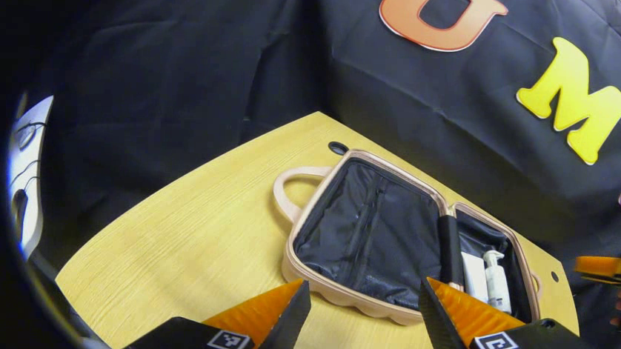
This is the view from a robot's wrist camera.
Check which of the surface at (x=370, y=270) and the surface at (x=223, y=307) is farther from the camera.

the surface at (x=370, y=270)

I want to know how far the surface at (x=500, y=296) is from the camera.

25.9cm

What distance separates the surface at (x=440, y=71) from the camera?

45.0cm

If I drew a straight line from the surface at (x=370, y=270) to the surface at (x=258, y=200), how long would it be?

18.3cm

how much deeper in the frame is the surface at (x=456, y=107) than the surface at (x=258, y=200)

14.5cm

